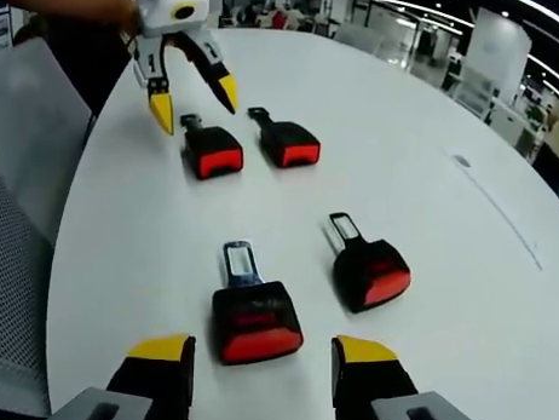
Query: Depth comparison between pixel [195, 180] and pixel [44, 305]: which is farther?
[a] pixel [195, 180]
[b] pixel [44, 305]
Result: a
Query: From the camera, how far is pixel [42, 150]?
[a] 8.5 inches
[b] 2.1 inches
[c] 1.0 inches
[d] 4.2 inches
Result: a
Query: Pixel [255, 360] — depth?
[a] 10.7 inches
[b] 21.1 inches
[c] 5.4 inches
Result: c
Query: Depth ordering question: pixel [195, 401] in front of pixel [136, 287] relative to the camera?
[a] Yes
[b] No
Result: a
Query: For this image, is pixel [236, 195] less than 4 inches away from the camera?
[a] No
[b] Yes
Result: a
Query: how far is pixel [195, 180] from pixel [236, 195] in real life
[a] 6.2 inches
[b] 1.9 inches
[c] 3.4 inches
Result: b
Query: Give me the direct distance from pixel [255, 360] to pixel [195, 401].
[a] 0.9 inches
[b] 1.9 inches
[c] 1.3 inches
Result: b
